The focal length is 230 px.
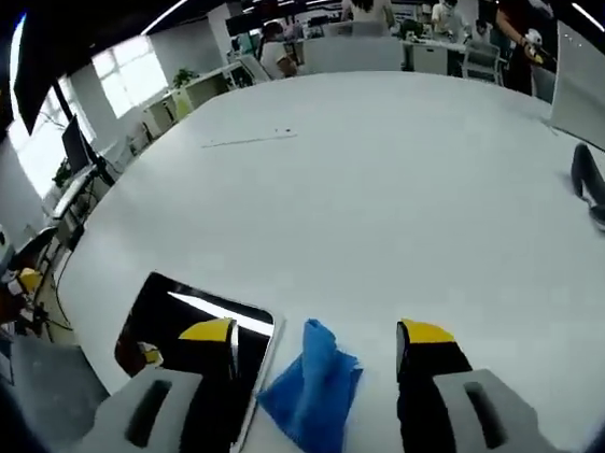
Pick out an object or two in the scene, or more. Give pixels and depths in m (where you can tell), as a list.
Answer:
- white table (401, 197): 0.285 m
- blue cleaning cloth (313, 392): 0.139 m
- dark mirror (185, 327)

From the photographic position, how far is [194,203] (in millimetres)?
385

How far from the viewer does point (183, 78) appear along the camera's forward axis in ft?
10.124

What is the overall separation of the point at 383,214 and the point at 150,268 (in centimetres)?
36.0

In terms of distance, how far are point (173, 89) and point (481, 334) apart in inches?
193.23

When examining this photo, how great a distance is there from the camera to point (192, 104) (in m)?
3.091

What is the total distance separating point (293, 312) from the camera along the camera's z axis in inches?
8.56

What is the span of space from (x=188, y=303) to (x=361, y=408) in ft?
0.725

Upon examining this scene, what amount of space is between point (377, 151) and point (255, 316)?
12.72 inches

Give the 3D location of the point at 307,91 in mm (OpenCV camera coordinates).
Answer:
(15, -470, 692)

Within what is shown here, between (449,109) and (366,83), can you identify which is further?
(366,83)

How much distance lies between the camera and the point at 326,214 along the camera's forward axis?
294 mm

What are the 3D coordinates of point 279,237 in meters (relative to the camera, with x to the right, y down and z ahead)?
(-0.029, 0.014, 0.288)

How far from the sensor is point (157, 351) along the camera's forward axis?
203mm

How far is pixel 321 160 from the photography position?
0.379 m

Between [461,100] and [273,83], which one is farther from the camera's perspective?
[273,83]

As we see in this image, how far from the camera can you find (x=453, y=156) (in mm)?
317

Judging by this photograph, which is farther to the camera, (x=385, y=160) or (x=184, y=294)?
(x=385, y=160)
